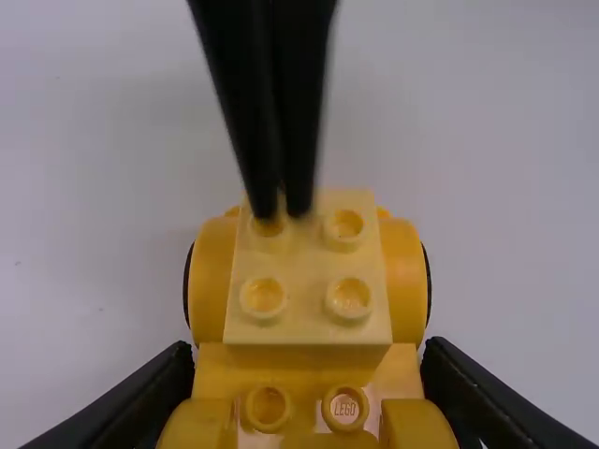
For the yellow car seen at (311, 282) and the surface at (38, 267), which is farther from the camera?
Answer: From the camera's viewpoint, the farther of the yellow car seen at (311, 282) and the surface at (38, 267) is the surface at (38, 267).
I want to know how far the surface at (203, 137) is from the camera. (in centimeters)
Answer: The surface at (203, 137) sits 15.3 centimeters from the camera.
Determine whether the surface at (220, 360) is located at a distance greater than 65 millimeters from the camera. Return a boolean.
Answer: true
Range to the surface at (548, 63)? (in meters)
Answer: The distance between the lens and the surface at (548, 63) is 0.184 meters.
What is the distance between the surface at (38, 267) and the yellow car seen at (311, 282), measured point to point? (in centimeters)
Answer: Between the surface at (38, 267) and the yellow car seen at (311, 282), the distance is 10.2 centimeters.
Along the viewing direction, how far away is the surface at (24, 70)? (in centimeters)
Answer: The surface at (24, 70) lies at roughly 18.0 centimeters from the camera.
